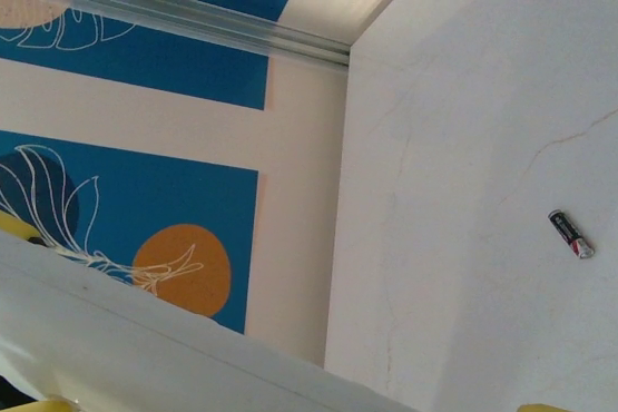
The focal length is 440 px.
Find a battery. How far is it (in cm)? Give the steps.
Position in the image: (563, 225)
Endpoints: (553, 211), (589, 257)
Apparent span = sqrt((589 - 553)^2 + (257 - 211)^2) = 58 px
Physical span ≈ 4.2 cm
Depth = focal length * physical span / apparent span = 440 * 4.2 / 58 = 31.9 cm
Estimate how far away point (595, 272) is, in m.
0.296
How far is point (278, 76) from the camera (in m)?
0.769
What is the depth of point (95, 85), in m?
0.675
